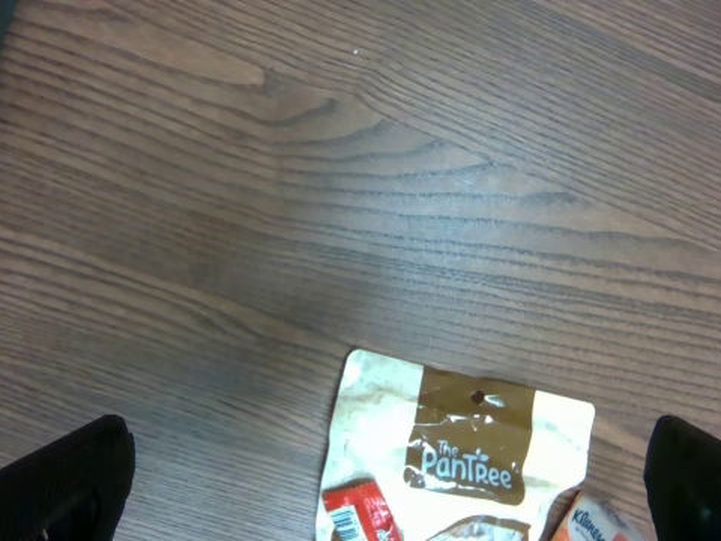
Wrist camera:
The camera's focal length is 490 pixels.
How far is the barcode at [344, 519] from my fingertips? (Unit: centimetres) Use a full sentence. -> The barcode at [344, 519] sits 19.8 cm from the gripper's fingertips.
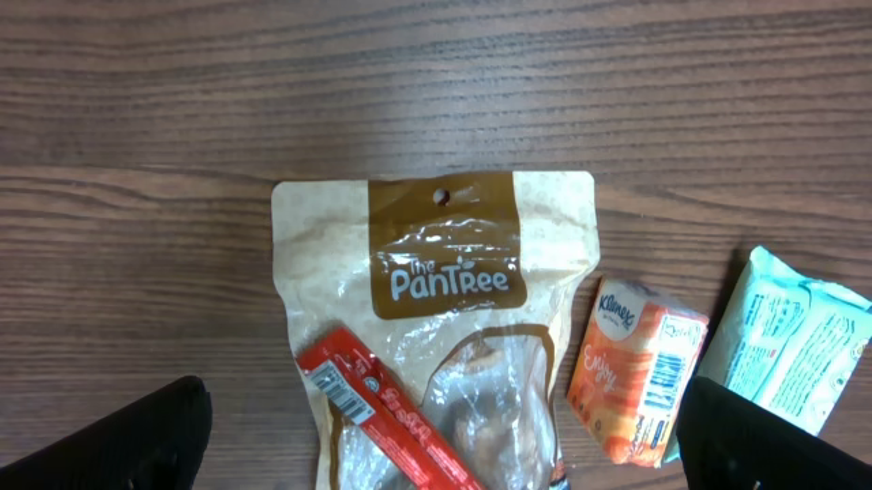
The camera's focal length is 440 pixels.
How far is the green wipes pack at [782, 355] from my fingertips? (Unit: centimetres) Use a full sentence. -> The green wipes pack at [782, 355] sits 22.8 cm from the gripper's fingertips.
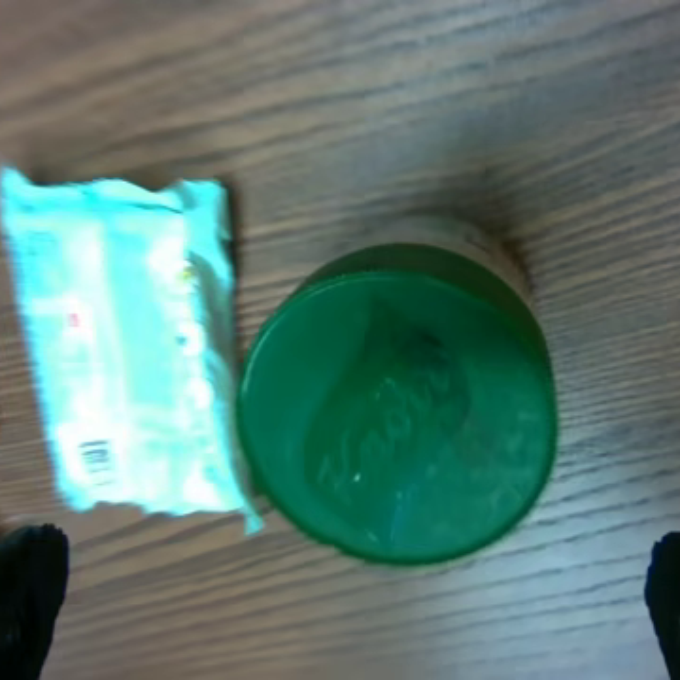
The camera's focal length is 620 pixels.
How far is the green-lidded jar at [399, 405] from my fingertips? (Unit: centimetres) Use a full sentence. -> The green-lidded jar at [399, 405] sits 3.4 cm from the gripper's fingertips.
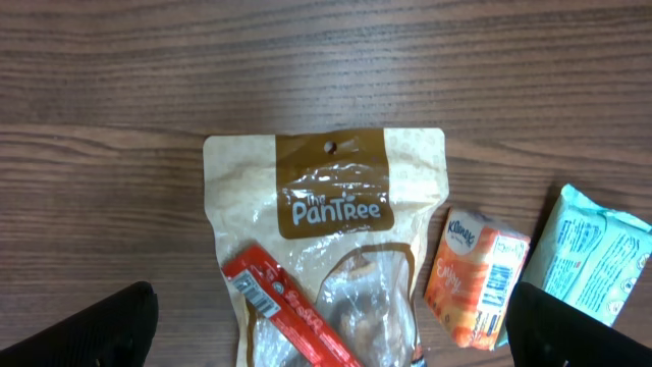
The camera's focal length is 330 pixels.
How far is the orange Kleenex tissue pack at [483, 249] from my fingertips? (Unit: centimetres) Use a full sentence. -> The orange Kleenex tissue pack at [483, 249] sits 13.1 cm from the gripper's fingertips.
